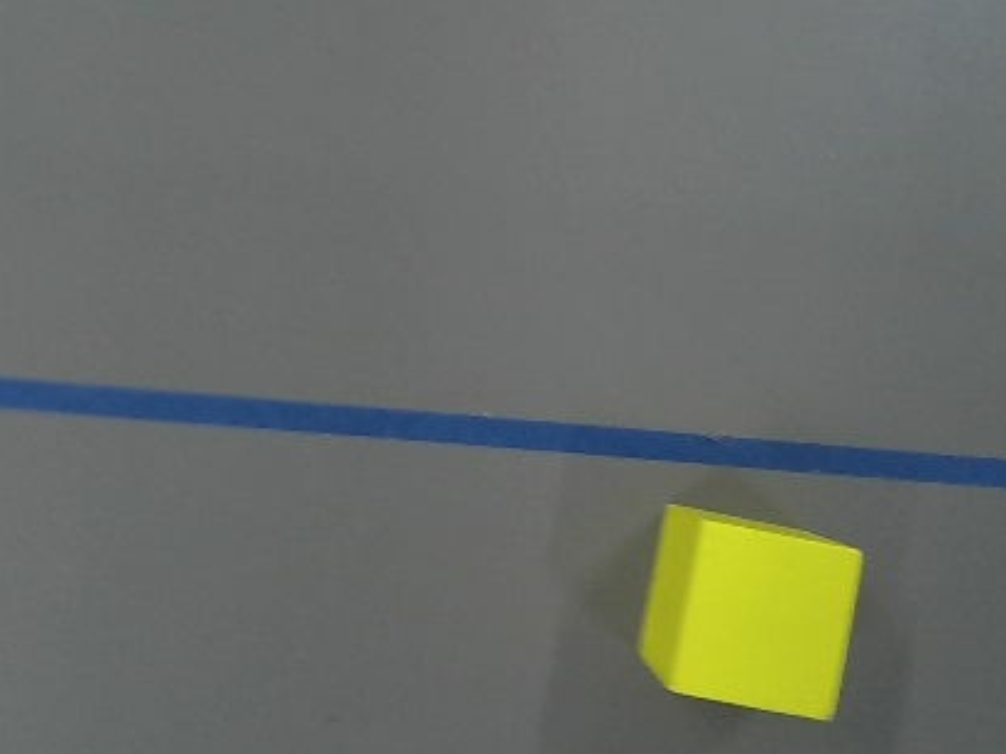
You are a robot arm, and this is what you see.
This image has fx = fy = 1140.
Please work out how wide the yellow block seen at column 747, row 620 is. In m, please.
0.064 metres
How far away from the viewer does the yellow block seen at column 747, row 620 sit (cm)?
33.3 centimetres
